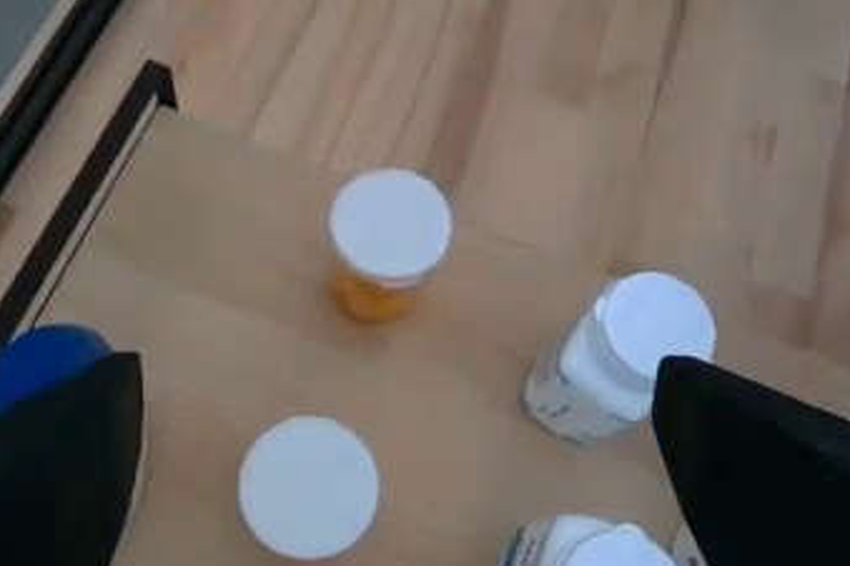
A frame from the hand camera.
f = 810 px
**Drawing a vertical divider line midway between the white cap at column 312, row 477 and the wide white bottle at column 645, row 324, which side of it is the white cap at column 312, row 477 on, right or left?**
left

**Should I tell a person facing the camera to turn to their right from the white cap at column 312, row 477 to find the wide white bottle at column 645, row 324?**
no

